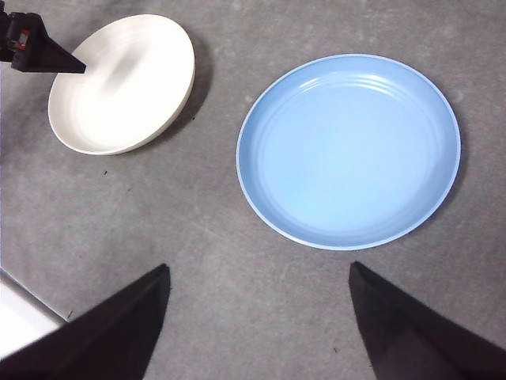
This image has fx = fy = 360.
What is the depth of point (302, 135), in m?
0.363
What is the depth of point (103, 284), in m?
0.370
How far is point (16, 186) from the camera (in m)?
0.454
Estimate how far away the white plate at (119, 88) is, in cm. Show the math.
Physical size ~ 19.7 cm
Edges: (58, 137), (188, 35)
Size in pixels = sqrt((188 - 58)**2 + (137 - 35)**2) = 165 px
Distance = focal length * physical size / size in pixels = 360 * 19.7 / 165 = 43.0 cm
